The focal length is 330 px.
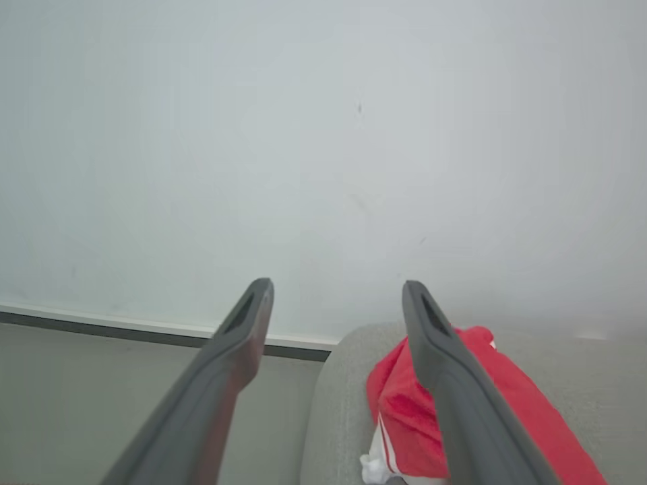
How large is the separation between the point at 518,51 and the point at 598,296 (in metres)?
0.516

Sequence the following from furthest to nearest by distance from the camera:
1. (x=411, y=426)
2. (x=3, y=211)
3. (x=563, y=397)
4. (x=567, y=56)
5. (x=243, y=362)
(x=3, y=211) > (x=567, y=56) > (x=563, y=397) > (x=411, y=426) > (x=243, y=362)

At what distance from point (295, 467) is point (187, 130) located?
0.640 m

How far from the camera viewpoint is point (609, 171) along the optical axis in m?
0.532

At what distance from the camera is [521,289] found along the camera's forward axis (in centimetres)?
65.9

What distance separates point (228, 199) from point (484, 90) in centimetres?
47.5

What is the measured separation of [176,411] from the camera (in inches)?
2.48

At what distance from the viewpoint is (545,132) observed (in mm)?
521

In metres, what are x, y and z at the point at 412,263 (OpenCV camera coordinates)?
(0.180, 0.043, 0.660)

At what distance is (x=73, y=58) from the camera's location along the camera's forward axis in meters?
0.558

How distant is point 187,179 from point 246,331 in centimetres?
61.0

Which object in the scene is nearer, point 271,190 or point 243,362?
point 243,362

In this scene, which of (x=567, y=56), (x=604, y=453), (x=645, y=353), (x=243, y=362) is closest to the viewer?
(x=243, y=362)

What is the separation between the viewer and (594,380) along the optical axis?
351mm

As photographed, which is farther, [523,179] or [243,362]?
[523,179]

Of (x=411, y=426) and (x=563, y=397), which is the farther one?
(x=563, y=397)

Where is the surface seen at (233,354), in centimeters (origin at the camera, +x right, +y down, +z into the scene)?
(-2.2, 2.7, 7.9)

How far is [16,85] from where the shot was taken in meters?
0.587

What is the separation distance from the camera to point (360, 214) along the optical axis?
0.624m

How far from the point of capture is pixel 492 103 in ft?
1.688

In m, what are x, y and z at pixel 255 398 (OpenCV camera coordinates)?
(-0.154, 0.351, 0.720)

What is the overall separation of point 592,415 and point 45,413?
940mm

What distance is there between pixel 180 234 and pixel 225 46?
1.164 feet
